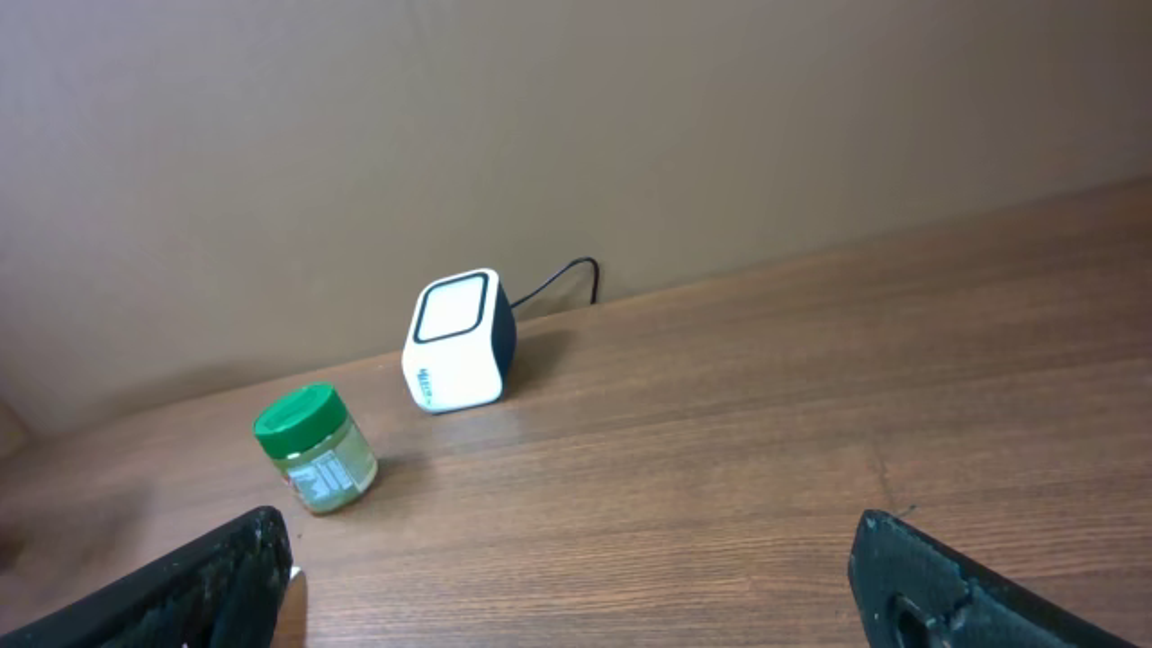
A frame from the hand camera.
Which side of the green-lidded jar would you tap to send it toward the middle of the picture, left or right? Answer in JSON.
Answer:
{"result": "left"}
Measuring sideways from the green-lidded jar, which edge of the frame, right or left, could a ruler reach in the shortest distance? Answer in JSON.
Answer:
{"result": "left"}
